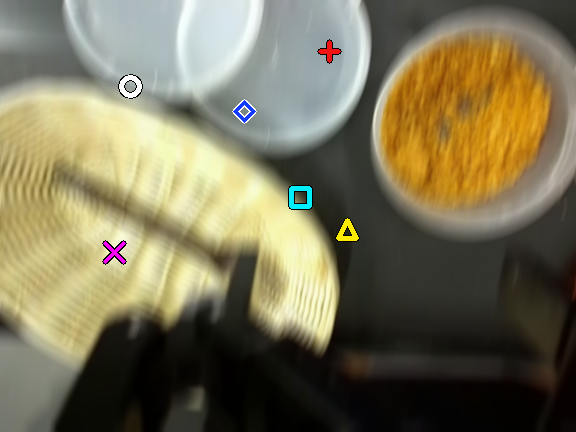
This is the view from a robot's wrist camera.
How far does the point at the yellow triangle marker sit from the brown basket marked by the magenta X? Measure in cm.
16.7
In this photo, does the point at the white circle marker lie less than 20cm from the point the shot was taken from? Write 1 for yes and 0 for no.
0
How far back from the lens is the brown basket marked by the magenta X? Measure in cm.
31.9
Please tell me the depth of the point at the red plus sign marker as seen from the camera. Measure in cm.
27.5
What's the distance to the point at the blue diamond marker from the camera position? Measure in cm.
28.8
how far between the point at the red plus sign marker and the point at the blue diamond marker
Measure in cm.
6.6
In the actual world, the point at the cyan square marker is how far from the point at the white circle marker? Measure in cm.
13.0
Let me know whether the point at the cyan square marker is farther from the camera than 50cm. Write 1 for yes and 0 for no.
0
